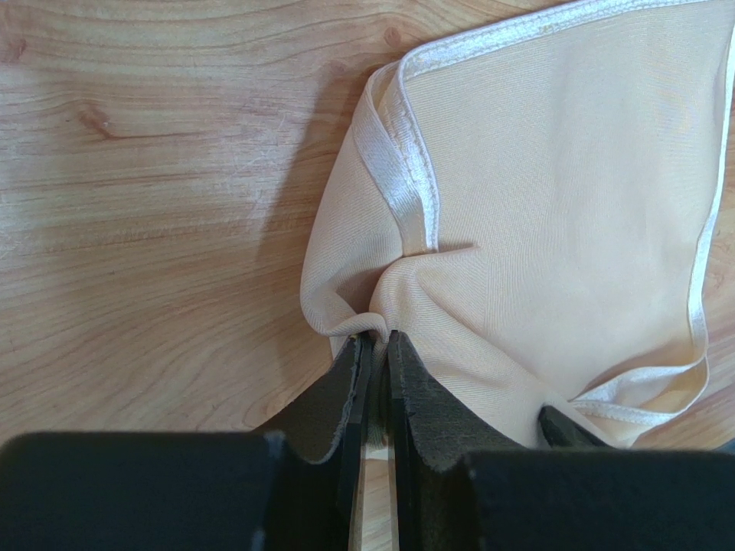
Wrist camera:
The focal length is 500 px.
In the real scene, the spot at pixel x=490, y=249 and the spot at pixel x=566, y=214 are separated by 40 millimeters, point to point.
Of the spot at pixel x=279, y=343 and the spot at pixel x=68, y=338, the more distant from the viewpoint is the spot at pixel x=279, y=343.
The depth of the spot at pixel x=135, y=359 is 135 millimeters.
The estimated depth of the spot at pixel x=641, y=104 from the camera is 198 millimeters.
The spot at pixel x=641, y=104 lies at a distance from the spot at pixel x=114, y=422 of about 221 millimeters.
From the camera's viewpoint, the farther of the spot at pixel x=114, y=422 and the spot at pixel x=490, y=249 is the spot at pixel x=490, y=249.
